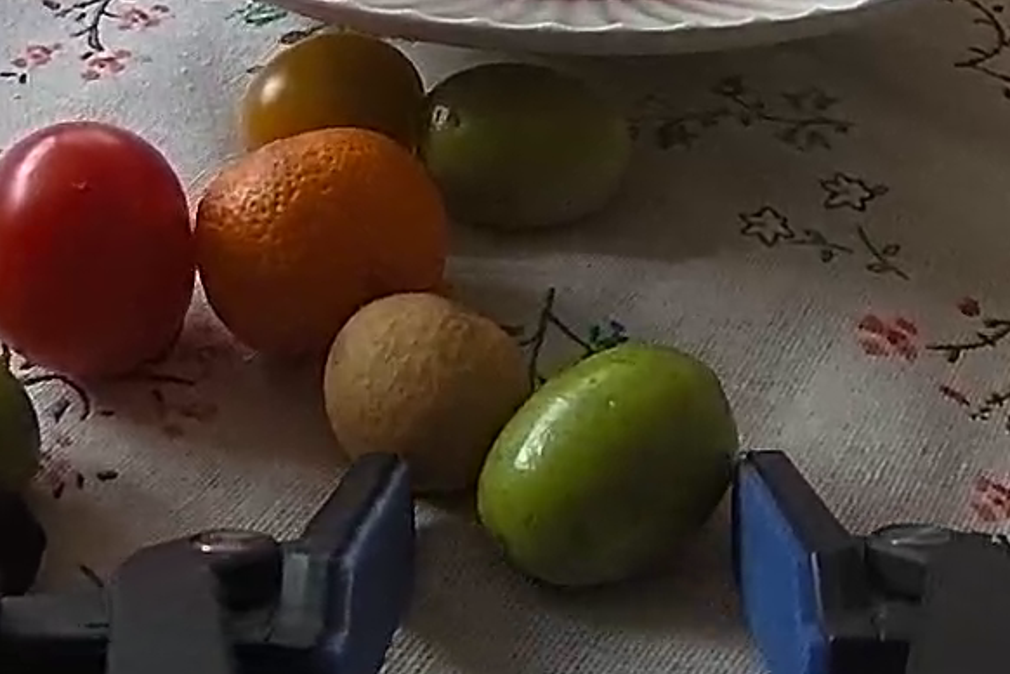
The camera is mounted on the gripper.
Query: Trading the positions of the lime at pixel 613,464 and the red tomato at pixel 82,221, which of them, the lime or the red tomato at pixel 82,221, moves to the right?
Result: the red tomato
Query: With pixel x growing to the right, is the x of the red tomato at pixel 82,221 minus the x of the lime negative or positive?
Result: negative
